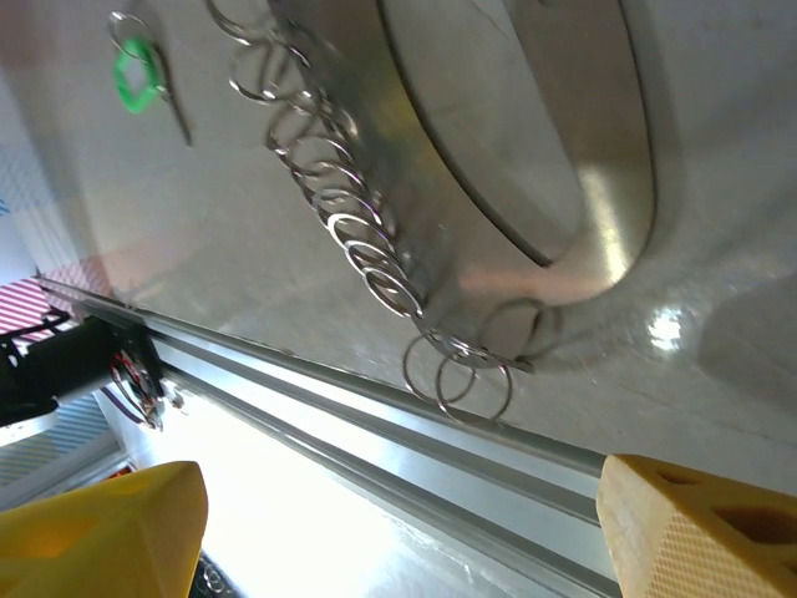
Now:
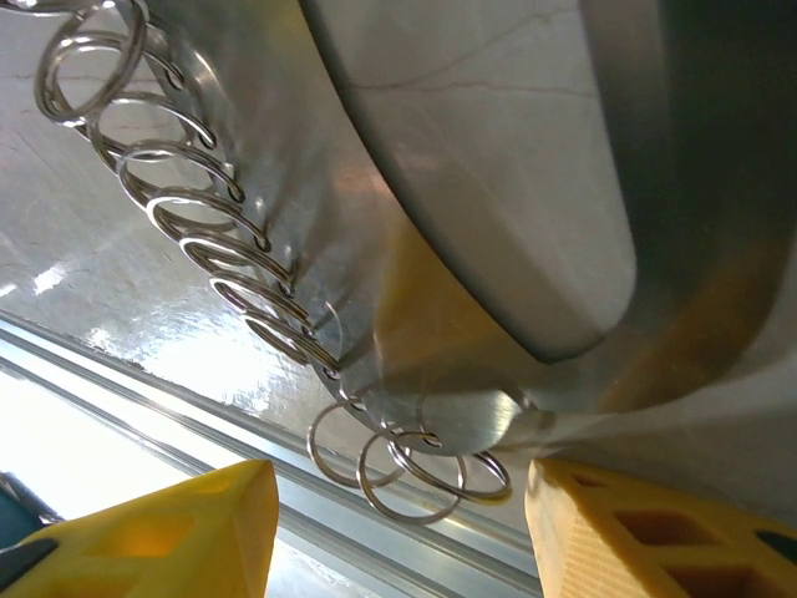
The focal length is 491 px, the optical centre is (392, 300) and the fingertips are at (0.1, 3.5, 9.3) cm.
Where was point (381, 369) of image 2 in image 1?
[450, 300]
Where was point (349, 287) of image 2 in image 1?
[429, 239]
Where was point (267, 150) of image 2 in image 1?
[381, 160]
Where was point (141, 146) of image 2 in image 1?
[312, 164]
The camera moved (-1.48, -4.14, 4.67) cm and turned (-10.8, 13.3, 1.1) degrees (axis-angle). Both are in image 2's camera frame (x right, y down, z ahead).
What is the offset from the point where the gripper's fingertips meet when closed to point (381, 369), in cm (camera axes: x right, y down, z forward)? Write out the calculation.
Same point in image 1: (450, 300)
Lens distortion: small
With the camera's turn undone = (450, 300) rotated by (10.8, -13.3, -1.1) degrees = (334, 206)
Shift in y = 206 - 369 = -163 px
Pixels from centre = 206 - 300 = -94 px
Depth = (focal length · move down - pixels from centre · move ahead) / shift = (491 · (-4.14) - (-94) · 4.67) / (-163) = (-2032.74 - (-438.98)) / (-163) = -1593.76 / (-163) = 9.8 cm
Right of the camera = (x - centre x) · depth / focal length = (381 - 392) · 9.8 / 491 = -0.2 cm
Down from the camera = (y - centre y) · depth / focal length = (369 - 300) · 9.8 / 491 = 1.4 cm
Offset = (right, down, depth) - fingertips = (-0.2, 1.4, 9.8) - (0.1, 3.5, 9.3) = (-0.3, -2.1, 0.5) cm
Is that point where the fingertips would close? maybe
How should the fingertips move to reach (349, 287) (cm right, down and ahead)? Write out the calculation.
Same point in image 1: (429, 239)
Lens distortion: small
With the camera's turn undone = (429, 239) rotated by (10.8, -13.3, -1.1) degrees = (311, 140)
Shift in y = 140 - 287 = -147 px
Pixels from centre = 140 - 300 = -160 px
Depth = (focal length · move down - pixels from centre · move ahead) / shift = (491 · (-4.14) - (-160) · 4.67) / (-147) = (-2032.74 - (-747.2)) / (-147) = -1285.54 / (-147) = 8.7 cm
Right of the camera = (x - centre x) · depth / focal length = (349 - 392) · 8.7 / 491 = -0.8 cm
Down from the camera = (y - centre y) · depth / focal length = (287 - 300) · 8.7 / 491 = -0.2 cm
Offset = (right, down, depth) - fingertips = (-0.8, -0.2, 8.7) - (0.1, 3.5, 9.3) = (-0.9, -3.7, -0.6) cm
Is that point where the fingertips would close? no
